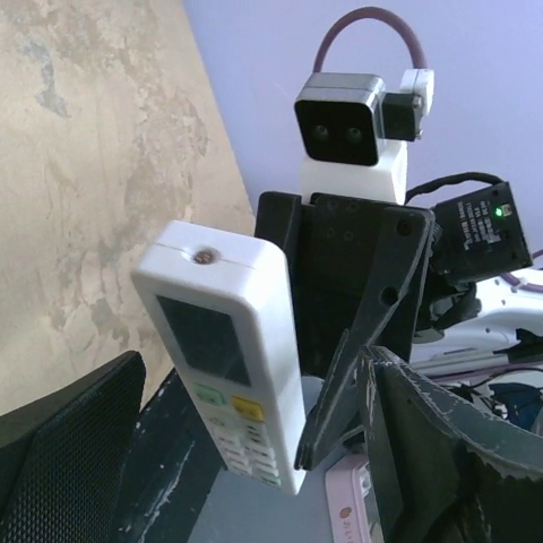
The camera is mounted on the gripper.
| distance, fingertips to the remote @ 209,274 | 4.4 cm. |
